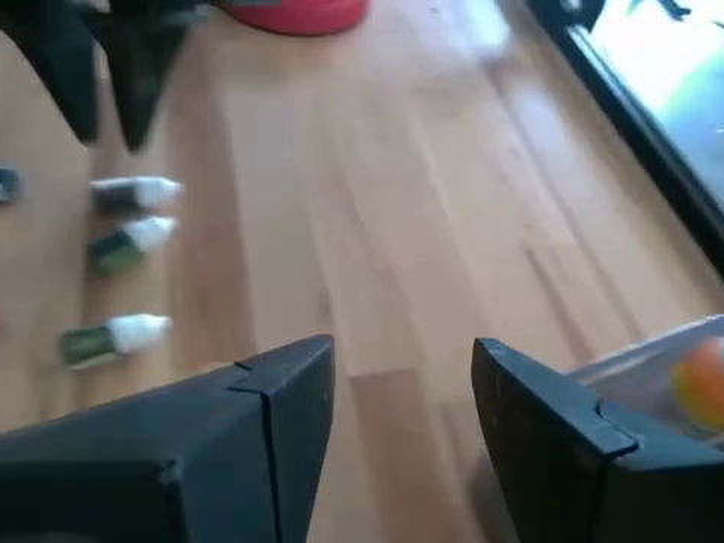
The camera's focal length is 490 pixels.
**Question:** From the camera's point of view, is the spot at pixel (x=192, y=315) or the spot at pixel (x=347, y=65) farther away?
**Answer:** spot at pixel (x=347, y=65)

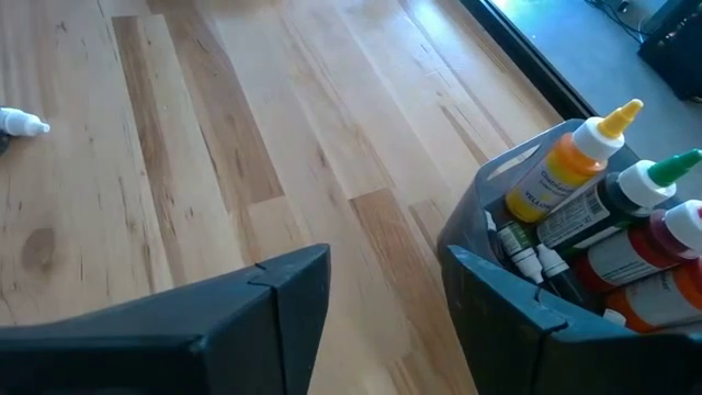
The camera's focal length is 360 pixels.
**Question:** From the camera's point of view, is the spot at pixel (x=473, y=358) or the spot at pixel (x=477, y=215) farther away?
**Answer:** spot at pixel (x=477, y=215)

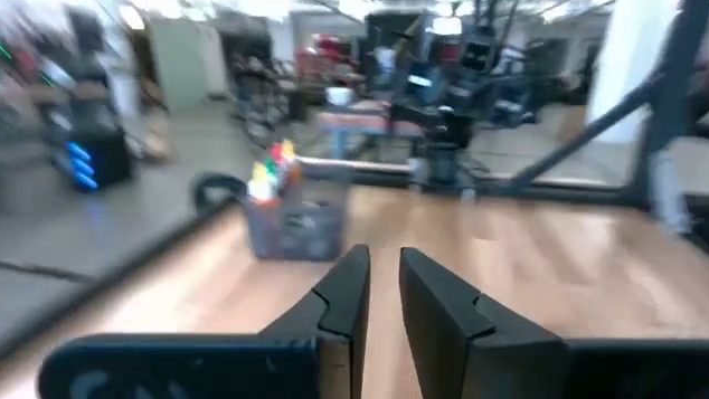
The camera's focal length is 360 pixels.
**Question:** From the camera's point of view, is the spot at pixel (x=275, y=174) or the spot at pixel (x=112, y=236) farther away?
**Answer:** spot at pixel (x=112, y=236)

